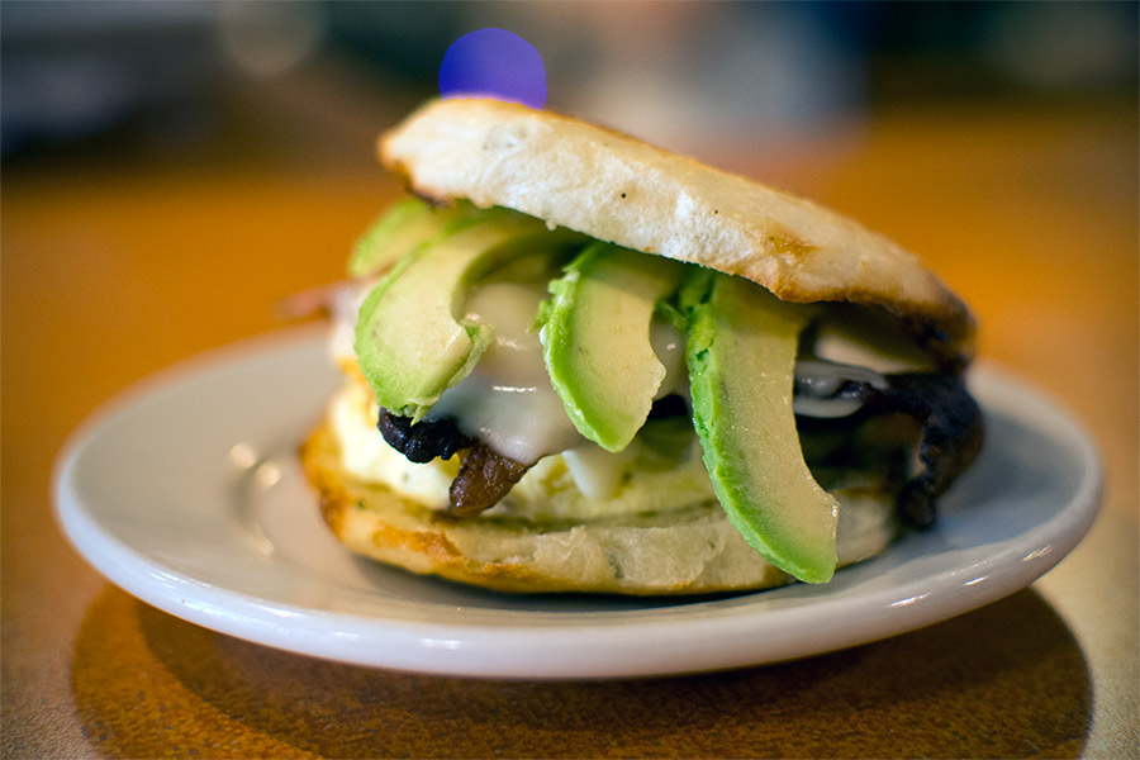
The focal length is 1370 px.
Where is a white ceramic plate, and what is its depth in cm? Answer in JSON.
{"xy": [298, 588], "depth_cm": 21.8}
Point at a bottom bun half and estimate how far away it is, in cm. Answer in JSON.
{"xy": [569, 544], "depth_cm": 22.5}
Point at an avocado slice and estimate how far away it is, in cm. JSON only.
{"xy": [756, 421], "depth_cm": 21.9}
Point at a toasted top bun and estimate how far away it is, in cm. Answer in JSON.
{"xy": [668, 210], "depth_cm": 21.8}
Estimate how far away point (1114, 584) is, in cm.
24.7
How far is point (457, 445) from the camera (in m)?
0.231
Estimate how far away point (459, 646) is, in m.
0.191
